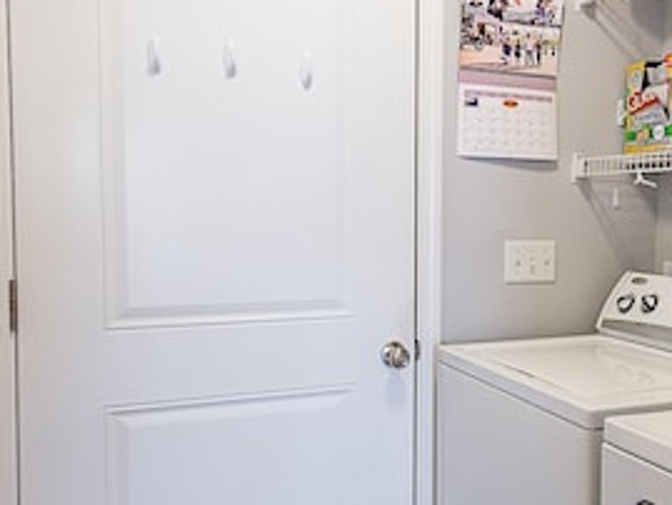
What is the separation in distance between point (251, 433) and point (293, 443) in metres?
0.11

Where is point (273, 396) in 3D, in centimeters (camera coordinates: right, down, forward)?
(-15, 37, 181)

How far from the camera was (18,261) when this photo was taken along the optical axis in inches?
64.6

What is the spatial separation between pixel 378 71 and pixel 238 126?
399 mm

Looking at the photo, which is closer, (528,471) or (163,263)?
(528,471)

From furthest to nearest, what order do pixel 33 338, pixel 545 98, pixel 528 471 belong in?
pixel 545 98
pixel 33 338
pixel 528 471

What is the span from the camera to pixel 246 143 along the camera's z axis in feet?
5.78

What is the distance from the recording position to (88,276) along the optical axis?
169 cm

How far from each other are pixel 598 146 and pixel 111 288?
1.41 m

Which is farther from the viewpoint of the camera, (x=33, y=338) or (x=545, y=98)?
(x=545, y=98)

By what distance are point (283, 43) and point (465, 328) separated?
2.96 feet

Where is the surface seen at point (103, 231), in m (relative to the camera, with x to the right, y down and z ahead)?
(-0.52, -0.05, 1.69)

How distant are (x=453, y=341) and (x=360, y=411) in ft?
1.05

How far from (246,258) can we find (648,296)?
1.10 metres

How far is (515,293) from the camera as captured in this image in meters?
1.98

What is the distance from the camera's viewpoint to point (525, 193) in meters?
1.98

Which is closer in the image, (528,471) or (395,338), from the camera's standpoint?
(528,471)

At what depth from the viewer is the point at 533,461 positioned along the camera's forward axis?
138 cm

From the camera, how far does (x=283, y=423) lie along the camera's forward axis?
1823 millimetres

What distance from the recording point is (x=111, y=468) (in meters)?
1.72

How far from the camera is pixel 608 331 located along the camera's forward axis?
197 cm

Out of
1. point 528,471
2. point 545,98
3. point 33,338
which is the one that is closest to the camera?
point 528,471

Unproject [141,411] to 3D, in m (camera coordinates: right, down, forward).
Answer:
(-0.45, 0.38, 1.73)
